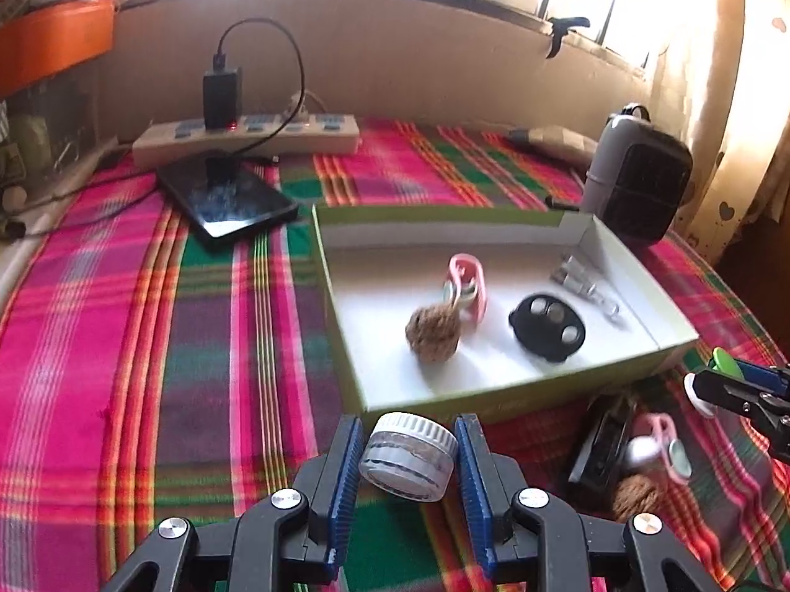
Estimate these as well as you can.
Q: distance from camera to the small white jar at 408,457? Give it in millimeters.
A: 102
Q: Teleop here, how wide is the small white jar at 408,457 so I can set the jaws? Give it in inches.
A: 1.0
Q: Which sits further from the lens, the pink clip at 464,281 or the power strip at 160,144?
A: power strip
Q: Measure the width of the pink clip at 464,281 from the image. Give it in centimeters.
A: 2.5
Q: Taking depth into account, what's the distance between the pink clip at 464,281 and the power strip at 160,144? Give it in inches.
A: 13.4
